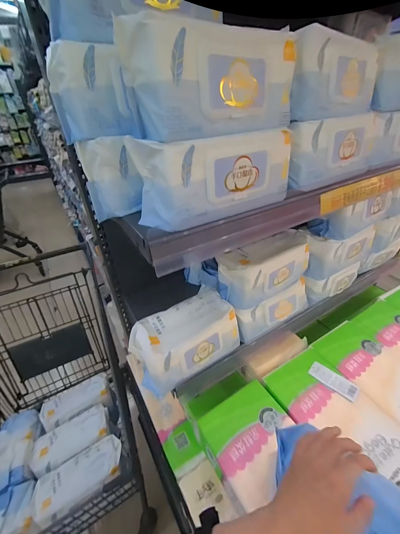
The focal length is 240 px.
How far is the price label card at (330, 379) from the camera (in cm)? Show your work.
Edges: (310, 367), (357, 396)
Actual span: about 11.9 cm
Apparent span = sqrt((357 - 310)^2 + (396 - 367)^2) = 55 px
Depth = focal length * actual span / apparent span = 240 * 11.9 / 55 = 51.9 cm
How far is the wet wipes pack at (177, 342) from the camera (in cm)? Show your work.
Edges: (141, 364), (231, 306)
Actual span: about 22.0 cm
Apparent span = sqrt((231 - 141)^2 + (364 - 306)^2) = 107 px
Depth = focal length * actual span / apparent span = 240 * 22.0 / 107 = 49.3 cm
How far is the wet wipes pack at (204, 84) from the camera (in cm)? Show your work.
Edges: (117, 53), (296, 53)
Actual span: about 20.2 cm
Apparent span = 296 - 117 = 179 px
Depth = focal length * actual span / apparent span = 240 * 20.2 / 179 = 27.1 cm
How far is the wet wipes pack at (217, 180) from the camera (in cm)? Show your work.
Edges: (127, 152), (291, 144)
Actual span: about 21.7 cm
Apparent span = sqrt((291 - 127)^2 + (152 - 144)^2) = 164 px
Depth = focal length * actual span / apparent span = 240 * 21.7 / 164 = 31.8 cm
